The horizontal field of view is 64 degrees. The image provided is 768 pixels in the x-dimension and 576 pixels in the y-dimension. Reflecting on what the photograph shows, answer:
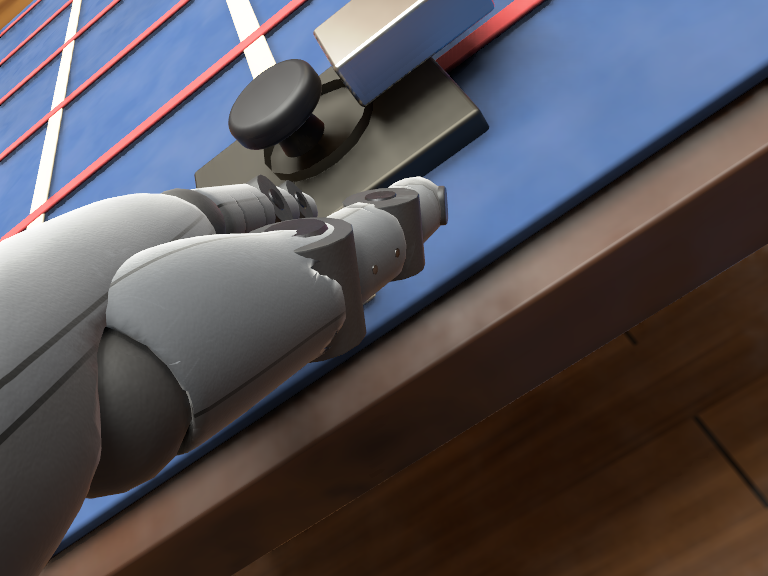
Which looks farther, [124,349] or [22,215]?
[22,215]

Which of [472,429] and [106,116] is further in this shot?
[472,429]

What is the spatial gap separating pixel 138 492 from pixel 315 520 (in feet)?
0.215

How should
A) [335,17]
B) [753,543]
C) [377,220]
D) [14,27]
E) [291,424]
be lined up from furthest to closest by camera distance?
[14,27] > [753,543] > [335,17] > [291,424] > [377,220]

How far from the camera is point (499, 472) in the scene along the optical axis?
94.9 cm

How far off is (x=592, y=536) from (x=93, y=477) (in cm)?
87.7

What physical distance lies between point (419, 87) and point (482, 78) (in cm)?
2.5

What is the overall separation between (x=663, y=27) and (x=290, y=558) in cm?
105.2

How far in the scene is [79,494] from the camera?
7.0cm

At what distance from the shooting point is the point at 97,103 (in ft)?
1.602

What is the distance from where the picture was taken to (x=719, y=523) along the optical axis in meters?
0.766

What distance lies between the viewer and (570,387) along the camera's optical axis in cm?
96.2

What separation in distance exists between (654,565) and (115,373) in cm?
86.5

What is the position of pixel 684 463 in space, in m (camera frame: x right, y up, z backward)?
(0.403, -0.235, -0.822)

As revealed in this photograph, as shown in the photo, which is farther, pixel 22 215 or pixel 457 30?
pixel 22 215

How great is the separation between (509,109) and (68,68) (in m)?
0.520

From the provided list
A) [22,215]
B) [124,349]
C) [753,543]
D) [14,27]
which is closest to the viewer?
[124,349]

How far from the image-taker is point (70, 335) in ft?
0.245

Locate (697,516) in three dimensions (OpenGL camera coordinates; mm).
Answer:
(400, -292, -782)

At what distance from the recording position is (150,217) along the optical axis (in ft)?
0.355

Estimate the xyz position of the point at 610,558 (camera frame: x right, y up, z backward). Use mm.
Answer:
(299, -357, -807)

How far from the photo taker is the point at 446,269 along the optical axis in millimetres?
199

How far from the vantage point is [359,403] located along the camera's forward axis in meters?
0.199
